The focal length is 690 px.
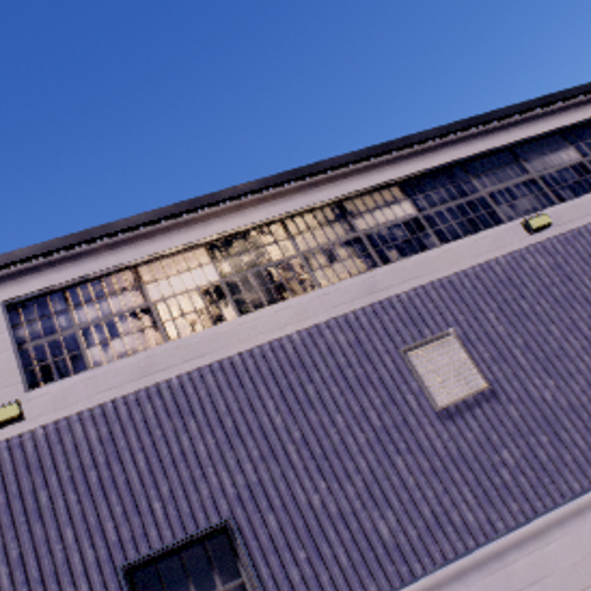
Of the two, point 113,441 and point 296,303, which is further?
point 296,303

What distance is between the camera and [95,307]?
1059cm

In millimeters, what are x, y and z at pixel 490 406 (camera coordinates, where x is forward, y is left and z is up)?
(11289, -2731, -1506)

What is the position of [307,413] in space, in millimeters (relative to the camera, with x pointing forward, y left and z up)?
(10536, -79, -1601)

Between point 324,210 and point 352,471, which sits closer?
point 352,471

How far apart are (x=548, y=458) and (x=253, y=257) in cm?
506

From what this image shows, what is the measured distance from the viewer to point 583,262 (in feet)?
42.5

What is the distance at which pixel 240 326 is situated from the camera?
10.9 m

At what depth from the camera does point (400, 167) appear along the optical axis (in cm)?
1309

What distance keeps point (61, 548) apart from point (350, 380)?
4.61m

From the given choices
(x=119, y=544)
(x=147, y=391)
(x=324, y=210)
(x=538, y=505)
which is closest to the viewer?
(x=119, y=544)

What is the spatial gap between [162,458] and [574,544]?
5529 mm

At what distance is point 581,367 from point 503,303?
1.40 meters

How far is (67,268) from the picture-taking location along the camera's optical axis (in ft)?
34.8

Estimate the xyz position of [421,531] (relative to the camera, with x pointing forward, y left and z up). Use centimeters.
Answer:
(1022, -152, -297)

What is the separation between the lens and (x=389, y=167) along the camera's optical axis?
513 inches

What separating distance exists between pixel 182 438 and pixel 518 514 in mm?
4608

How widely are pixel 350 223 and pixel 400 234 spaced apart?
0.87 meters

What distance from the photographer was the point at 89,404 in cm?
979

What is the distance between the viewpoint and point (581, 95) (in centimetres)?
1505

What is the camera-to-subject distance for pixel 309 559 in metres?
9.69

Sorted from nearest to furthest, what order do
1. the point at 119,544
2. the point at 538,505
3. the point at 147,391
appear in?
1. the point at 119,544
2. the point at 147,391
3. the point at 538,505

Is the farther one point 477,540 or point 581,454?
point 581,454
